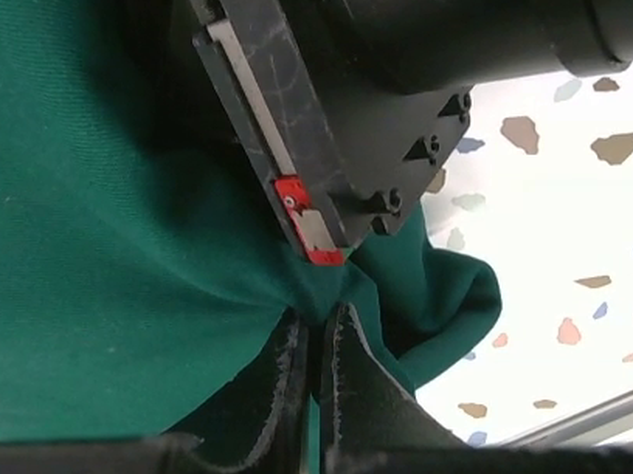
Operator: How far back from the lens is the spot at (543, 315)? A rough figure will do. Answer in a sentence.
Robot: The camera is 11 in from the spot at (543, 315).
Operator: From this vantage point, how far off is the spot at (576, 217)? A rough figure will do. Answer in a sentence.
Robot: It's about 10 in away.
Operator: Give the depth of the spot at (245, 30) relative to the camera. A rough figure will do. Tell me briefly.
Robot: Around 4 in.
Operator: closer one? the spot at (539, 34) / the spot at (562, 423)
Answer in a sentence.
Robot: It's the spot at (539, 34).
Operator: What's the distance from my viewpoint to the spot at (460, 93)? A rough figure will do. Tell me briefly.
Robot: Around 5 in.
